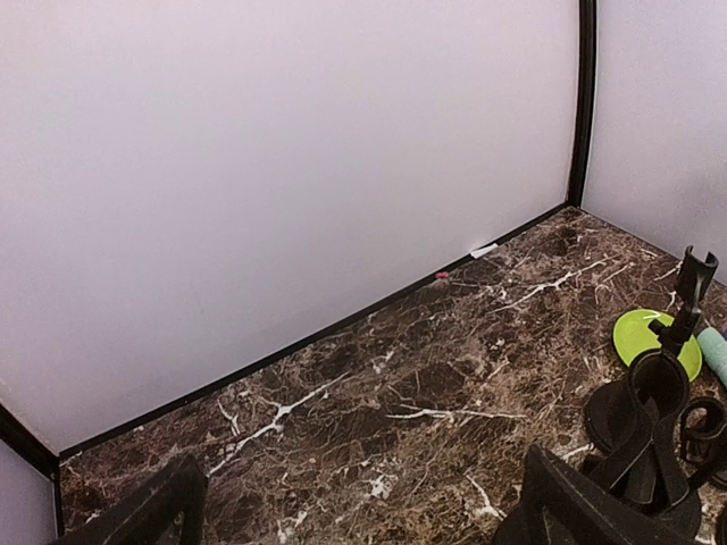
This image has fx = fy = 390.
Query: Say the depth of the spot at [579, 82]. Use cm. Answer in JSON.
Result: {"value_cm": 68.2}
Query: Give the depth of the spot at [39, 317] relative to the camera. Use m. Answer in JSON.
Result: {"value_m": 0.361}
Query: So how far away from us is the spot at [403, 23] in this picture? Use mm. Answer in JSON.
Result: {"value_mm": 441}
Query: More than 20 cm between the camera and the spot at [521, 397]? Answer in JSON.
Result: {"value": true}
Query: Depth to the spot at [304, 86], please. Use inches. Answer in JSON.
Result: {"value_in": 16.6}
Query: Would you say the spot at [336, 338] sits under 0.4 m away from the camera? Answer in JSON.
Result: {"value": false}
